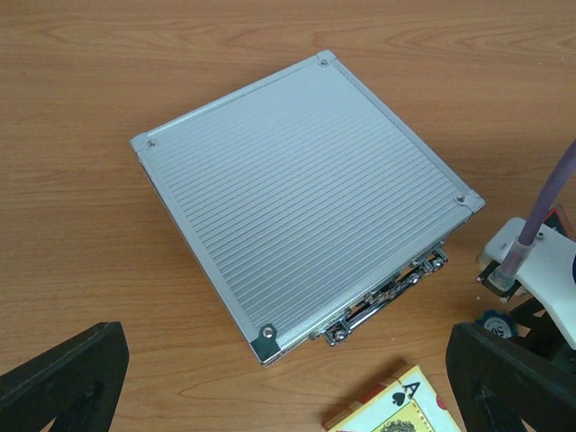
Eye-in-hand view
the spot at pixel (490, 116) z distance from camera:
16.0 inches
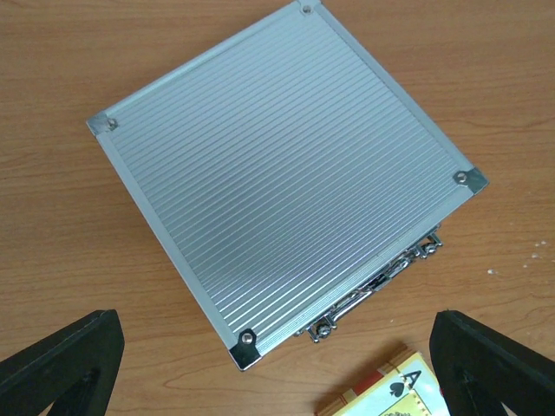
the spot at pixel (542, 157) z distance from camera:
12.1 inches
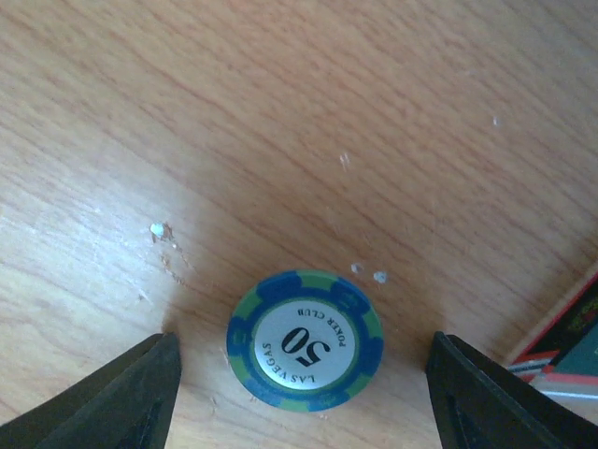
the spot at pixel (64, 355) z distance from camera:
3.8 inches
